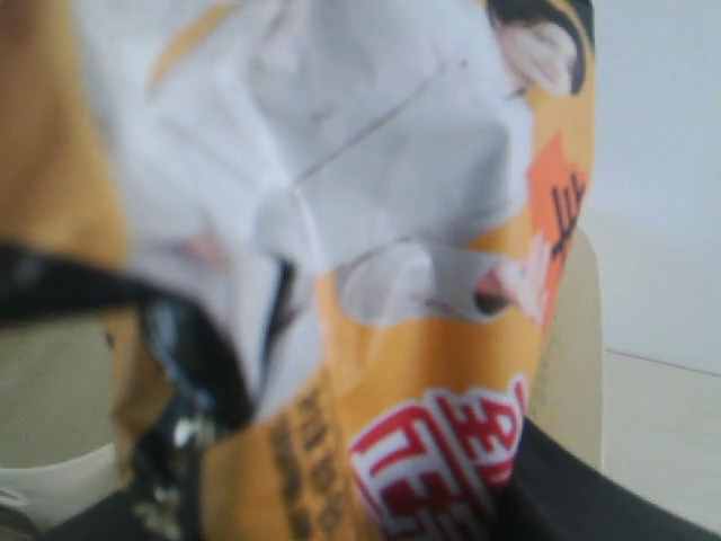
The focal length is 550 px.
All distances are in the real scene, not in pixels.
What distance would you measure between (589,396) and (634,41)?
0.607ft

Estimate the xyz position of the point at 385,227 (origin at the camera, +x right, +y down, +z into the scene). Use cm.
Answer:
(0.3, -0.3, 6.9)

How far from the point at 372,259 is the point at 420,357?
0.014m

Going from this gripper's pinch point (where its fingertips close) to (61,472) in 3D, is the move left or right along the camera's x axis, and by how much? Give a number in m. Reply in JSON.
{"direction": "left", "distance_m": 0.113}

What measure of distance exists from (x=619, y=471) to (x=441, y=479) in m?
0.387

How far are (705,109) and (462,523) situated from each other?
32.7cm

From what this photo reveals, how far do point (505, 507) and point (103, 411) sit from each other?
14.33 inches

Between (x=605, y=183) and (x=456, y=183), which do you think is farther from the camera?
(x=605, y=183)

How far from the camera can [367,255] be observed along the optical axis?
68 mm

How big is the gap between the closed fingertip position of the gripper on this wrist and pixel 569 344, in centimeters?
21.2

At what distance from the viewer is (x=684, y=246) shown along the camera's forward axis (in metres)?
0.381

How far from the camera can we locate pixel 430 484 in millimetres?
70

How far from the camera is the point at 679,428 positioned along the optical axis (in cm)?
42.4

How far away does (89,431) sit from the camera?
0.360 metres

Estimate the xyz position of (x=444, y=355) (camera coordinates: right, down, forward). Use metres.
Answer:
(0.011, 0.013, 0.069)

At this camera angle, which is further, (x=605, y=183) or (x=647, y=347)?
(x=647, y=347)

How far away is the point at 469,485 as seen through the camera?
69 mm

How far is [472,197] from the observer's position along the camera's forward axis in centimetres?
7.1

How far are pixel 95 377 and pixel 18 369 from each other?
0.163ft

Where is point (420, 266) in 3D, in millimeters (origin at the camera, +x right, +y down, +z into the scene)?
(8, 2, 70)

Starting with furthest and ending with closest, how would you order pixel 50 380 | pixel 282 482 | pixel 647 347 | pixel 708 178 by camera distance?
pixel 647 347
pixel 50 380
pixel 708 178
pixel 282 482

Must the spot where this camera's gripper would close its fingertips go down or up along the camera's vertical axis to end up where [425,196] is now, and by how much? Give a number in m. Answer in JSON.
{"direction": "up", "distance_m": 0.038}

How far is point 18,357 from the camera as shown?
0.385 meters

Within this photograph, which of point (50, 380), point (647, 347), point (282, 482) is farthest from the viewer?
point (647, 347)

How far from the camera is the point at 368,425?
67 millimetres

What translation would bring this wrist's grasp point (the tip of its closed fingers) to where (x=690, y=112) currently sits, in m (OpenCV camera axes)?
(0.186, -0.109, 0.195)

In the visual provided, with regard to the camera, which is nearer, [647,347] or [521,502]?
[521,502]
